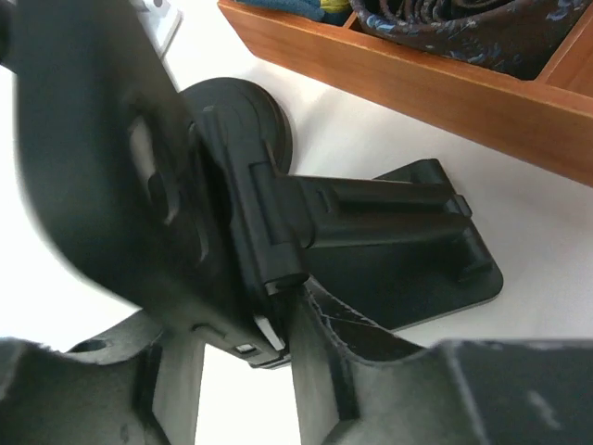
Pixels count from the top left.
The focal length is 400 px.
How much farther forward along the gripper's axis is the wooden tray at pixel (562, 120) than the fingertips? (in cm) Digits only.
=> 3.4
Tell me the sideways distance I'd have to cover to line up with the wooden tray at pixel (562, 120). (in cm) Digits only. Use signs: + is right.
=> +11.0
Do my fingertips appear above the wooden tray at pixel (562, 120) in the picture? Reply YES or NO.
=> NO
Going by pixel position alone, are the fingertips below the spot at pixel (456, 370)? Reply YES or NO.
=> NO
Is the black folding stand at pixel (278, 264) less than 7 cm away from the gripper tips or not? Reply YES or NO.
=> YES
